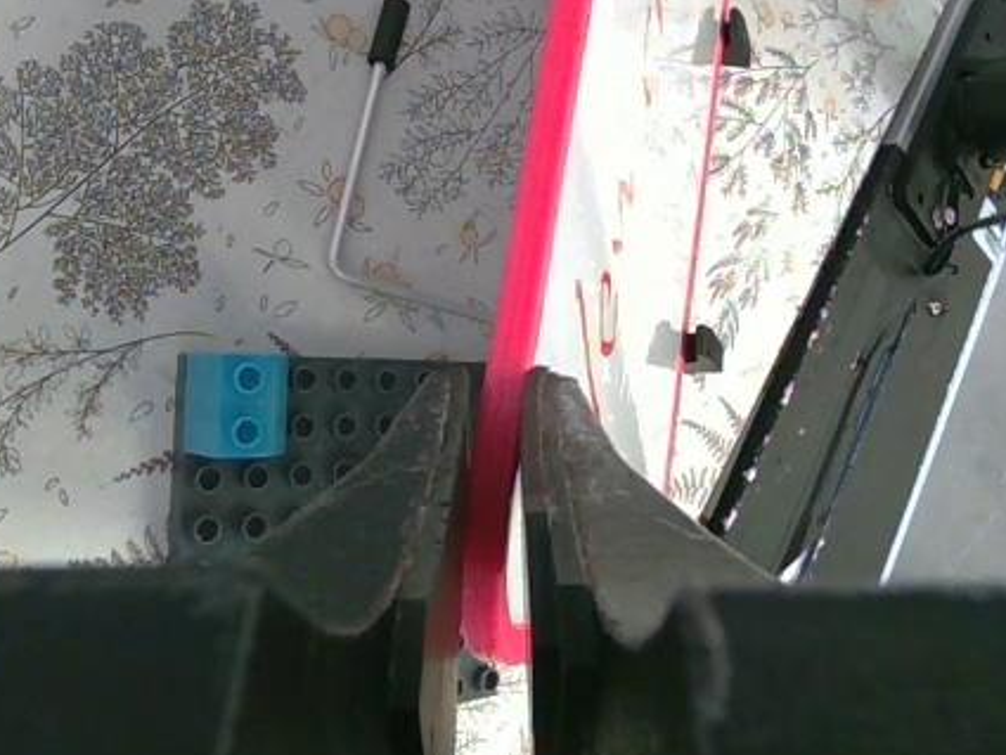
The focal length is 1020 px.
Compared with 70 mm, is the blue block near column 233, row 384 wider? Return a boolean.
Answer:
False
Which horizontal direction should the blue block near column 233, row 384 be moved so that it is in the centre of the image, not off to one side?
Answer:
right
